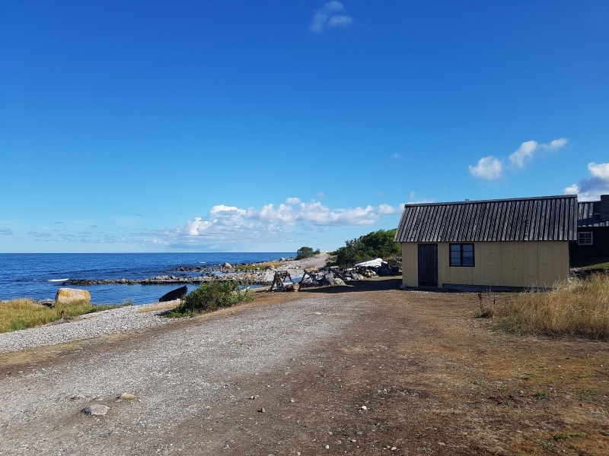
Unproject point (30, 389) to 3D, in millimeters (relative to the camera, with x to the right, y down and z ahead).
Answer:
(-4789, 2823, 7914)

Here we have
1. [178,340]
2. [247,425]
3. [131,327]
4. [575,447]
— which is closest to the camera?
[575,447]

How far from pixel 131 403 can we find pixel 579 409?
20.9ft

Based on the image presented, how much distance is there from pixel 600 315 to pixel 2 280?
69.7m

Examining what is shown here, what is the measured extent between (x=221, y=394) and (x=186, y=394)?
0.59 metres

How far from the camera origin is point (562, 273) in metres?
20.4

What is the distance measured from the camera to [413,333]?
12039mm

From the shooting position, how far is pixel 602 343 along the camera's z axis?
992 cm

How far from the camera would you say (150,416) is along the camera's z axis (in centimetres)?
636

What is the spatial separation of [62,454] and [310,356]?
5.33 m

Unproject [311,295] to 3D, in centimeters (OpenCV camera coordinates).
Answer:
(36, 333, 2242)

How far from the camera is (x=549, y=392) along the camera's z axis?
6742 mm

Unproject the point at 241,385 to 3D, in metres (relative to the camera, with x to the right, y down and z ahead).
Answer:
(-1.08, 2.71, 7.77)

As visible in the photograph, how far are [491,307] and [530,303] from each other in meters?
1.81

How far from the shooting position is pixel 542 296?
44.9ft

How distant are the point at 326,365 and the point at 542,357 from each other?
4294 millimetres

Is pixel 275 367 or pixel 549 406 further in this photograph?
pixel 275 367

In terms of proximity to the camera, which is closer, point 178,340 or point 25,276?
point 178,340

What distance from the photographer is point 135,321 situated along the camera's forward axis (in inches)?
655

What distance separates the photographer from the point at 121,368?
30.1 feet

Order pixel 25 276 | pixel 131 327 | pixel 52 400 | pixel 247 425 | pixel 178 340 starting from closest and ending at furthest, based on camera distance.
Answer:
pixel 247 425 → pixel 52 400 → pixel 178 340 → pixel 131 327 → pixel 25 276

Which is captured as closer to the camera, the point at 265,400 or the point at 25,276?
the point at 265,400

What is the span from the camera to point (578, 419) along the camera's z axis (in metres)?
5.62
